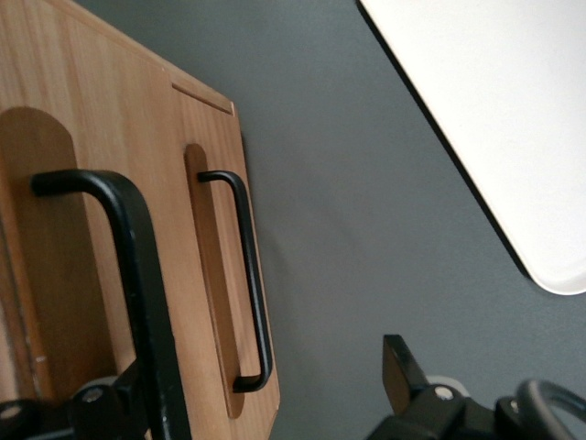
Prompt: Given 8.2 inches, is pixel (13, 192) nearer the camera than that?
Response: Yes.

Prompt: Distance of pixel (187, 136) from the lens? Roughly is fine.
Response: About 10 inches.

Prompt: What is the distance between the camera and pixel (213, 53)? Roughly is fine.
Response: About 15 inches.

